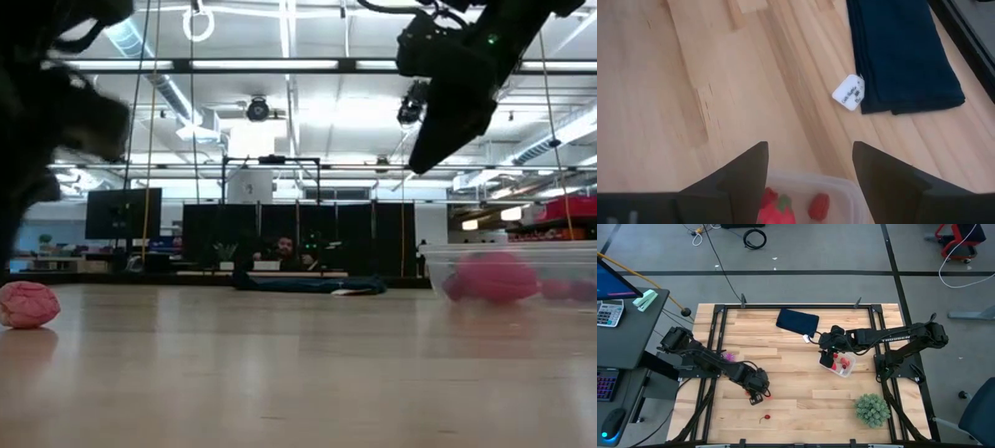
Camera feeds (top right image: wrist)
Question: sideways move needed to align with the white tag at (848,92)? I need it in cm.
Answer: 6.1 cm right

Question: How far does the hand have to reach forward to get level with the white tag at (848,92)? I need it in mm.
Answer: approximately 165 mm

